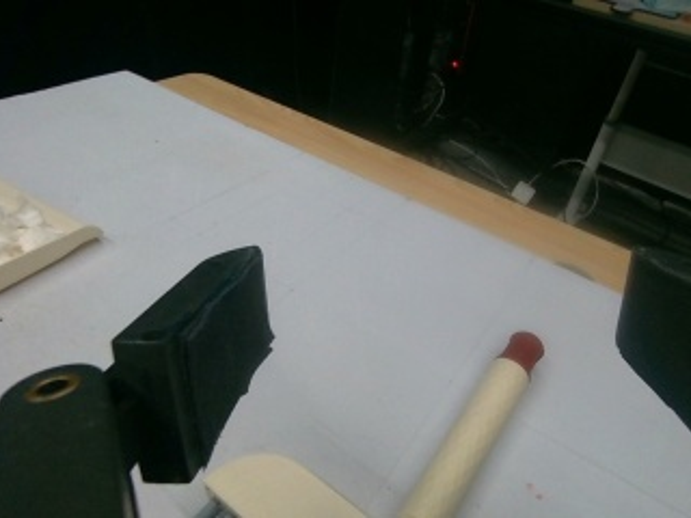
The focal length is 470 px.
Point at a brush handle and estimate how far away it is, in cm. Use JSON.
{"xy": [439, 491], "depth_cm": 20.6}
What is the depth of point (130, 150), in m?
0.417
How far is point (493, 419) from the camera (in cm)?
23.7
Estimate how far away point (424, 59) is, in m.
1.823
